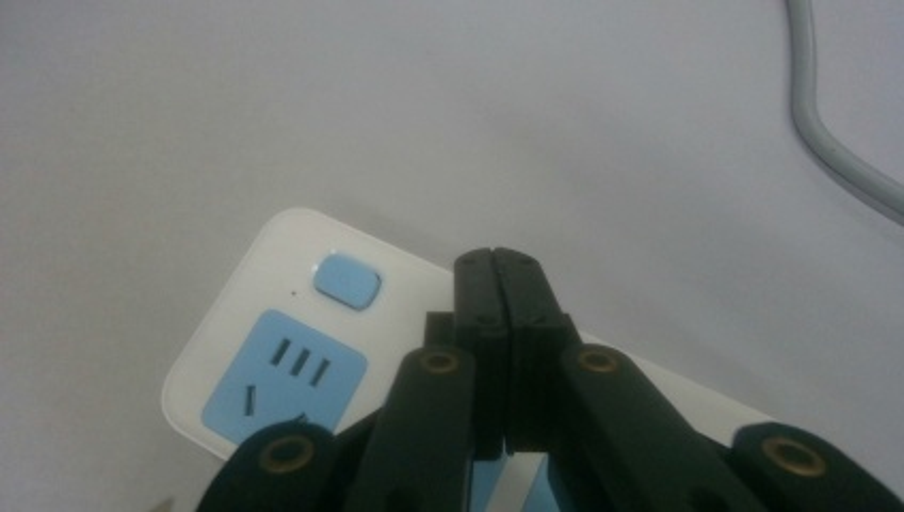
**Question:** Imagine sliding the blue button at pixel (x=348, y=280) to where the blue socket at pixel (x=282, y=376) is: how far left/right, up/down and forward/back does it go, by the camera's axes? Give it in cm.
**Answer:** left 1.6; down 2.5; back 0.7

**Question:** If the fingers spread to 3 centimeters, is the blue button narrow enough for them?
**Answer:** yes

